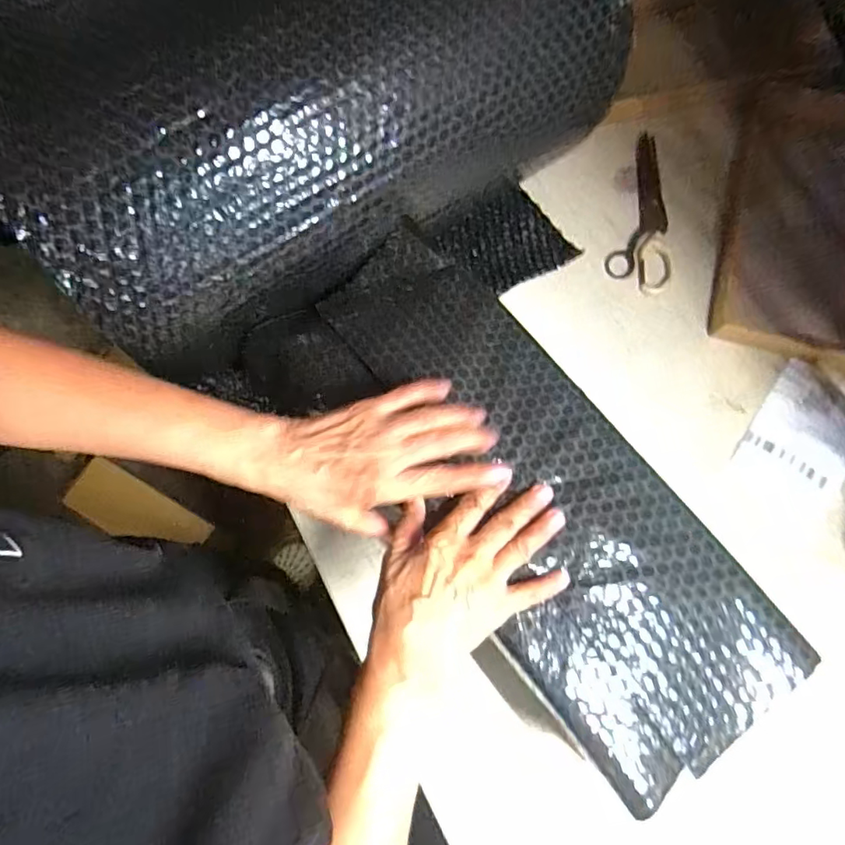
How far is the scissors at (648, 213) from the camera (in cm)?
63.0
